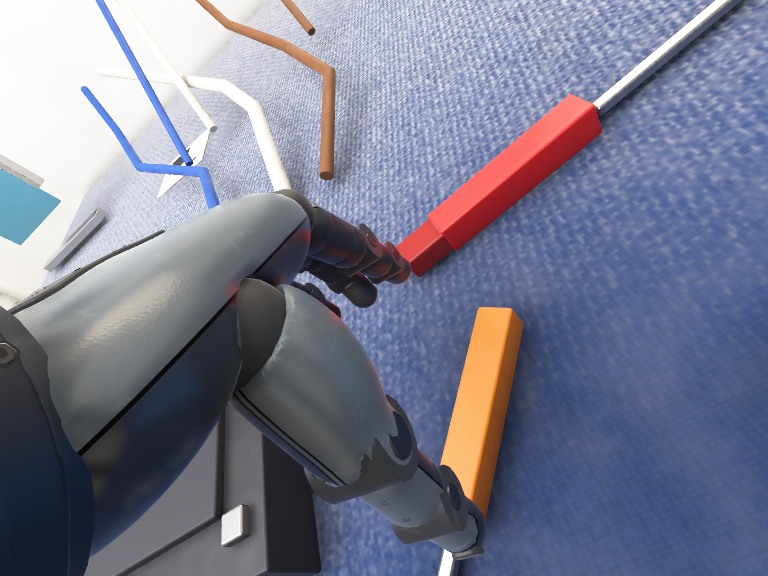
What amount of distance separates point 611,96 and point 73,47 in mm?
1538

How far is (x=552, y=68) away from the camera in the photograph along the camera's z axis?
0.35m

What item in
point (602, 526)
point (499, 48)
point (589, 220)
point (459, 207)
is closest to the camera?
point (602, 526)

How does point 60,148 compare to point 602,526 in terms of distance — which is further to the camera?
point 60,148

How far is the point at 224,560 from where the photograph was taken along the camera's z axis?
0.24 metres

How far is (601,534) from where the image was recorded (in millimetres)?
183

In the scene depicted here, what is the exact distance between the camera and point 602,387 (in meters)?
0.21

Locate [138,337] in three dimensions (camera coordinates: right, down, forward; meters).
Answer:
(-0.036, 0.007, 0.061)

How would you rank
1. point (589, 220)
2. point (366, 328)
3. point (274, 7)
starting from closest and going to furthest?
point (589, 220)
point (366, 328)
point (274, 7)

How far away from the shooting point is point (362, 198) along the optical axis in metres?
0.42

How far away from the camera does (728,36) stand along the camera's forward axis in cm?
26.5

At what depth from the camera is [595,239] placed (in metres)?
0.25

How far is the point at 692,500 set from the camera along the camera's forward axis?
17.1 cm

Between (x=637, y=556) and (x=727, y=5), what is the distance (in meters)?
0.33

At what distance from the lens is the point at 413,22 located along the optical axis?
0.56 meters

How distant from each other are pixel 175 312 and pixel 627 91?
324mm

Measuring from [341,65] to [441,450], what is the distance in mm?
597

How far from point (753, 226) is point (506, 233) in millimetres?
132

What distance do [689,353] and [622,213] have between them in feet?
0.31

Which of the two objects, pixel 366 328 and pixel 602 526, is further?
pixel 366 328

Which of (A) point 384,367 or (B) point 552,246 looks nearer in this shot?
(B) point 552,246

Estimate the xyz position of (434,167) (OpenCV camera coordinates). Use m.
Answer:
(0.046, -0.111, 0.379)

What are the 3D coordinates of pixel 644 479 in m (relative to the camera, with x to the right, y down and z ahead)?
(0.116, 0.085, 0.183)
